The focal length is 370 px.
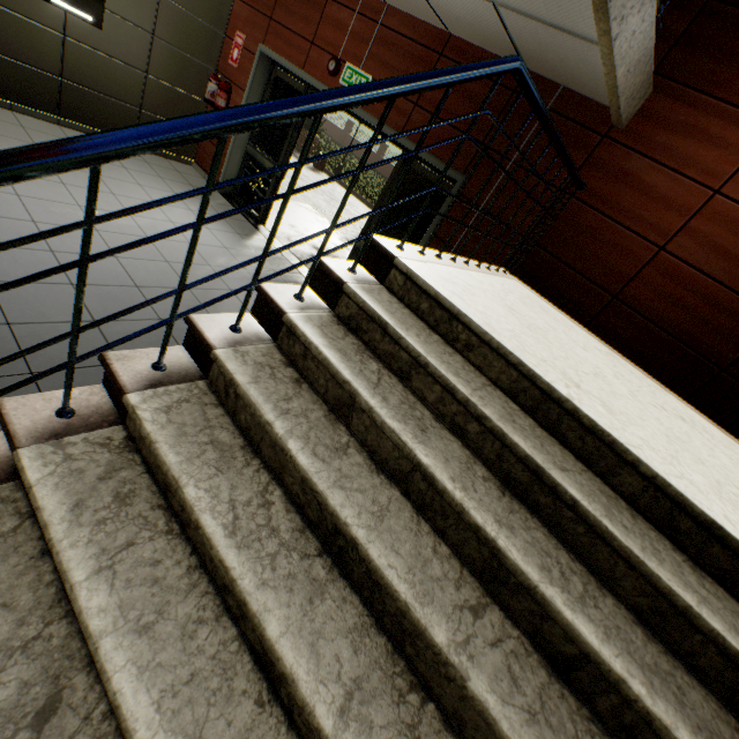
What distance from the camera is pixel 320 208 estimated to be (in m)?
12.0

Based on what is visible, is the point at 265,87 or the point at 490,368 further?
the point at 265,87

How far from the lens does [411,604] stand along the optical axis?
3.53ft

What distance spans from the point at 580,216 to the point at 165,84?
6.50 meters

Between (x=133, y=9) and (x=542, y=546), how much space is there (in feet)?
25.4

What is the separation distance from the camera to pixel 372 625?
1.15m

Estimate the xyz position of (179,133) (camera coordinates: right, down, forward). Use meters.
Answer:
(-0.49, -0.61, 0.96)

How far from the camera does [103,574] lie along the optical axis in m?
1.06

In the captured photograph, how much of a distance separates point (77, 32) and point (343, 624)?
744cm

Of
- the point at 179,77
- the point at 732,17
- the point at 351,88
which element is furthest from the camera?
the point at 179,77

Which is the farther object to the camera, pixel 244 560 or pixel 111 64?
pixel 111 64

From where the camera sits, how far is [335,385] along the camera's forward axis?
1.54m

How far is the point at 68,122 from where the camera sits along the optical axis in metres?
5.39

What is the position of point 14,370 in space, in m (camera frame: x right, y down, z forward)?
(-2.21, 0.00, 2.30)

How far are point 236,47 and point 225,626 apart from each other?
7684 mm

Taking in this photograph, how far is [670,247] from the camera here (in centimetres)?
311

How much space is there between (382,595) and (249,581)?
0.41 metres

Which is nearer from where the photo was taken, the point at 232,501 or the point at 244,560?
the point at 244,560

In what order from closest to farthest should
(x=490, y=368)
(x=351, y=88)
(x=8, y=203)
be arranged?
(x=351, y=88), (x=490, y=368), (x=8, y=203)

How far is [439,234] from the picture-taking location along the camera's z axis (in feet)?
14.1

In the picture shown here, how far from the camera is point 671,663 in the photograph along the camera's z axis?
46.1 inches

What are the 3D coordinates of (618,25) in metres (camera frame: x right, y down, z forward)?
(1.38, -1.91, 2.05)

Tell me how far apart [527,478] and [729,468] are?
156 centimetres
